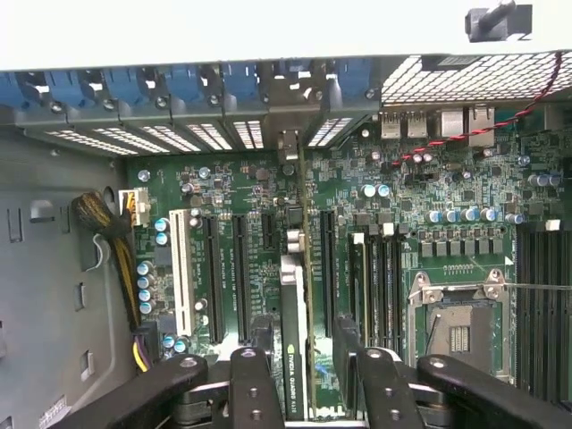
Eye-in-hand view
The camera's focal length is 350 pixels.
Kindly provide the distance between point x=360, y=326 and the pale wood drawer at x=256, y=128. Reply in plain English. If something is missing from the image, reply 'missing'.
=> missing
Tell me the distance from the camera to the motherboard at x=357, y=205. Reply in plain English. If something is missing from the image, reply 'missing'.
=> I'd estimate 25 centimetres.
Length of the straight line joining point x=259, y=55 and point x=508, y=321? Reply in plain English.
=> roughly 27 centimetres
